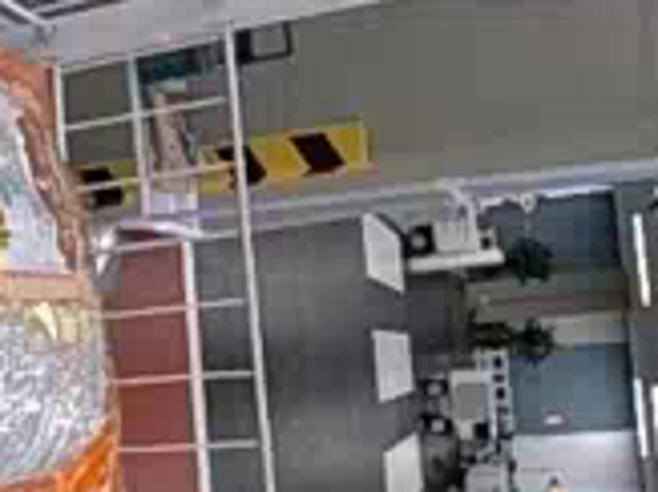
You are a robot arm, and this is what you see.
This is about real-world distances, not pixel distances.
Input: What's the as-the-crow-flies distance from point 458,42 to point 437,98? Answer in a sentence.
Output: It comes to 0.13 m.
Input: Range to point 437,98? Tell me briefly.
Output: 2.01 m or so.
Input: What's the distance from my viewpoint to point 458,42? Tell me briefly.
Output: Roughly 2.01 m from the viewpoint.
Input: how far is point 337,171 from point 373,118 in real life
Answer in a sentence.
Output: My estimate is 0.14 m.
